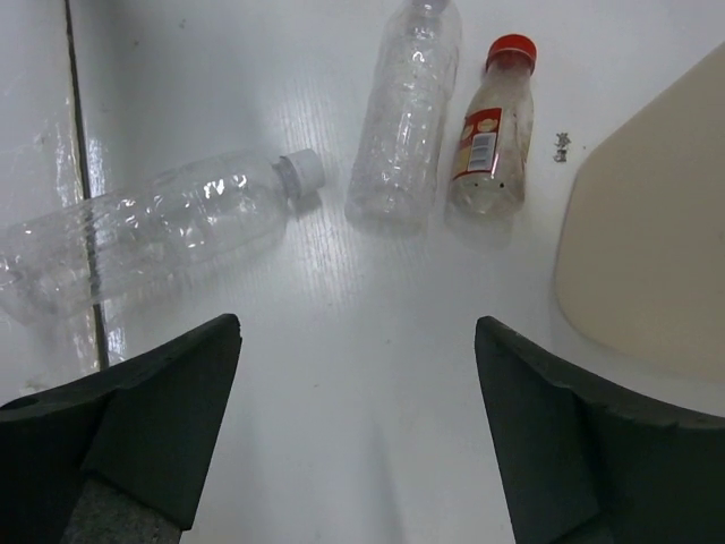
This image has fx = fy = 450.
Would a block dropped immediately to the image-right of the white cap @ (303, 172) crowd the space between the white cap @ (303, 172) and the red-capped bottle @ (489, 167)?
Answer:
Yes
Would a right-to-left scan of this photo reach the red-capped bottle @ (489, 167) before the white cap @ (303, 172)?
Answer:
Yes
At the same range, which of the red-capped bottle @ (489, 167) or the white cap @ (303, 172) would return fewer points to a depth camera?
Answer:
The white cap
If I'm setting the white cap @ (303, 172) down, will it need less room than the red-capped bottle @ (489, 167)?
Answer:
Yes
